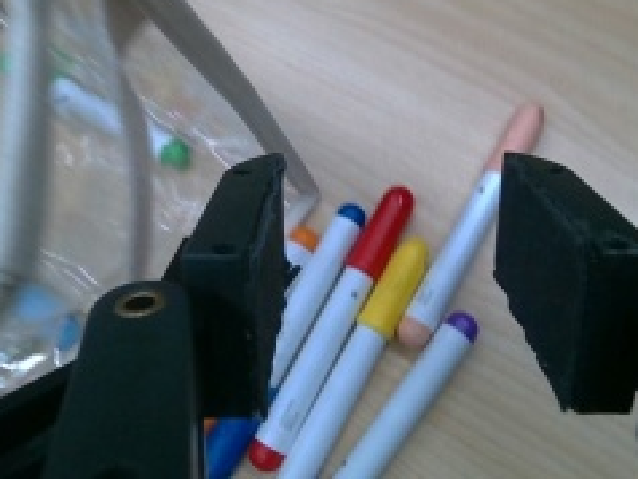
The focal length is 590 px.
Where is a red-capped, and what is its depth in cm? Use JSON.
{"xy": [368, 258], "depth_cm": 26.6}
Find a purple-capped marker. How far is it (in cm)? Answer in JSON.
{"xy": [408, 405], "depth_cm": 23.9}
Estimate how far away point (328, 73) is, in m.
0.33
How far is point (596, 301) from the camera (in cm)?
7.0
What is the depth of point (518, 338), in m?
0.26
